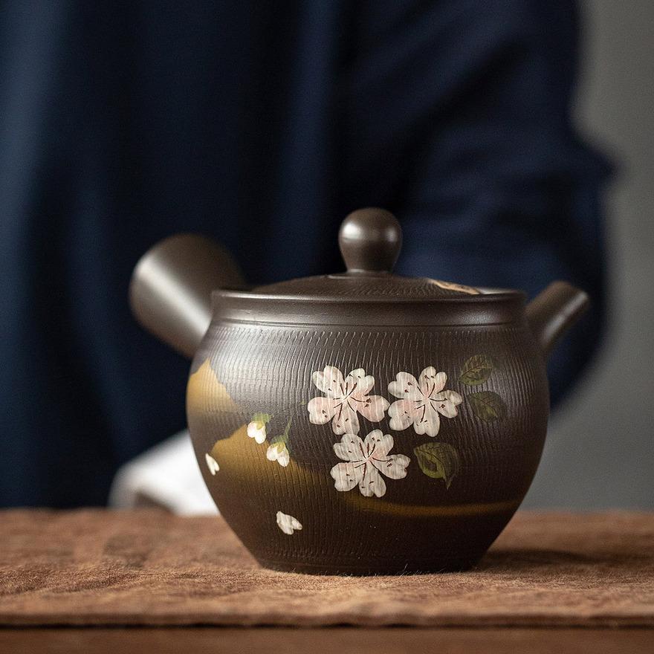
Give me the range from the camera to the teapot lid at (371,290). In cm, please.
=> 49.6 cm
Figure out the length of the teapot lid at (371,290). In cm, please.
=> 8.6 cm
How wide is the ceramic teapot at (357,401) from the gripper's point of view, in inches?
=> 4.7 in
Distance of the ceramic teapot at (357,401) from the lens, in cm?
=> 48.2 cm
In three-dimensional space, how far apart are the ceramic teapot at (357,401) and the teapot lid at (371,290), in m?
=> 0.034 m
